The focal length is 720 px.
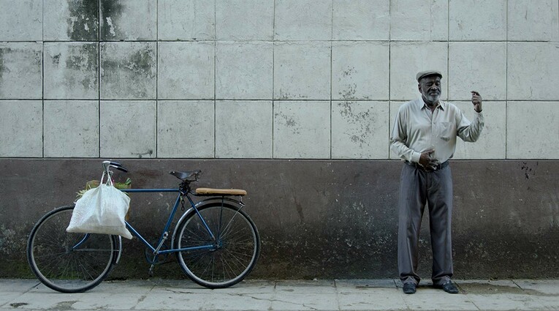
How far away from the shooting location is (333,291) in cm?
649

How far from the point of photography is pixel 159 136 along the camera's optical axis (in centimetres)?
702

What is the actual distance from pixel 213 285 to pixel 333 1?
9.62 ft

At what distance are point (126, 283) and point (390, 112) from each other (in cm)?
304

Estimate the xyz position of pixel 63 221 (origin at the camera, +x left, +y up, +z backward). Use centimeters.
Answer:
(199, -61, -662)

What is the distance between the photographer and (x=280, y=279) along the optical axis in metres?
7.02

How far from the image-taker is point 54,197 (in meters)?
7.07

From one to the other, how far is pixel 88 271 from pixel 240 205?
159 cm

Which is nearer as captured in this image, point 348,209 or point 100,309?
point 100,309

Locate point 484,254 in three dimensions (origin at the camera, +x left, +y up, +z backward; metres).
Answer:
(-1.99, -0.95, -6.93)

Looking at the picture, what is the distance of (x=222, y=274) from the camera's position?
22.9 feet

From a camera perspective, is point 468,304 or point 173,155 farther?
point 173,155

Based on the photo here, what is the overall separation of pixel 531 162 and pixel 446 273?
4.71 ft

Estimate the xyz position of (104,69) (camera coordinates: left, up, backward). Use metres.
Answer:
(1.72, 0.84, -7.01)

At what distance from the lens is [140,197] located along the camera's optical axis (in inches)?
277

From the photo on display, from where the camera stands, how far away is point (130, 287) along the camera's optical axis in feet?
22.0

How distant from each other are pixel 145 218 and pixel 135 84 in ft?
4.31

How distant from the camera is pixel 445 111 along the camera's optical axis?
21.2ft

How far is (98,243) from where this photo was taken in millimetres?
6734

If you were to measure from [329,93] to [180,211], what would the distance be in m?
1.85
